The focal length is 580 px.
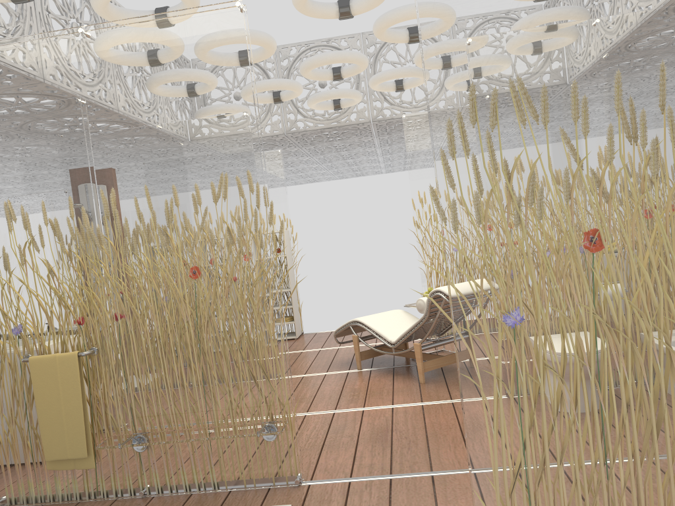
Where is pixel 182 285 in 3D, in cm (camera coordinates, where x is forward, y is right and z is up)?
(316, -84, -18)

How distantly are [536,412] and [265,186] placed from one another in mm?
1894

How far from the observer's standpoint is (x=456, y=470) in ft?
10.2

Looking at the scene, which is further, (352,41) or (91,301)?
(352,41)

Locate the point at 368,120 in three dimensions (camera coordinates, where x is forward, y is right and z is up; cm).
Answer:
(805, 42, 182)

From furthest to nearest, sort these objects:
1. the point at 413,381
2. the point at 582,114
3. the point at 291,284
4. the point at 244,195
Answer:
the point at 291,284, the point at 413,381, the point at 244,195, the point at 582,114

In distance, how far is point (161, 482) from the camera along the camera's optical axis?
322 centimetres

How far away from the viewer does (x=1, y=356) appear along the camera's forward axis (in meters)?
3.29

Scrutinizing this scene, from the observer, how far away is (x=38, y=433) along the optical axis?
129 inches

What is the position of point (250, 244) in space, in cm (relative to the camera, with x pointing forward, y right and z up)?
(311, -46, 4)

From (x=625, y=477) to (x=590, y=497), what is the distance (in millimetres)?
121

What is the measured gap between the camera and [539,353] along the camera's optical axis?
5.78 feet

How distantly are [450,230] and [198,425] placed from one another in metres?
2.06

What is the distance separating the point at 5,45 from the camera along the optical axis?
3209 millimetres

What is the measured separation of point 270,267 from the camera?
311 cm

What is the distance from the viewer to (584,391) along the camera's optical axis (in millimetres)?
1752

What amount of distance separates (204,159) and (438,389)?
2.69m

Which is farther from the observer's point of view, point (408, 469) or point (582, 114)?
point (408, 469)

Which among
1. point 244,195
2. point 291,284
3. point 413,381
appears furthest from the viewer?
point 291,284

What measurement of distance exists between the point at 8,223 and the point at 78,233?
1.35 ft

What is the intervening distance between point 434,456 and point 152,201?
213 centimetres

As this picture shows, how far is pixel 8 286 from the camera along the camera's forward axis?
3.26 meters

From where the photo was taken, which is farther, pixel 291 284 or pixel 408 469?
pixel 291 284
